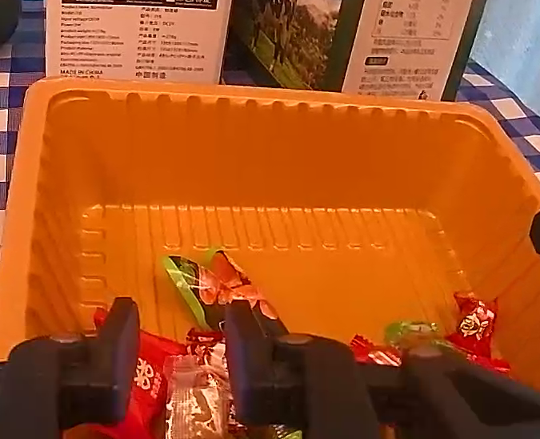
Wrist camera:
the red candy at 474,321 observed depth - 296 millimetres
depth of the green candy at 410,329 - 298 millimetres
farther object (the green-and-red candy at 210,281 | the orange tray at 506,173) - the orange tray
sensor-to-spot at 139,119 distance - 301 millimetres
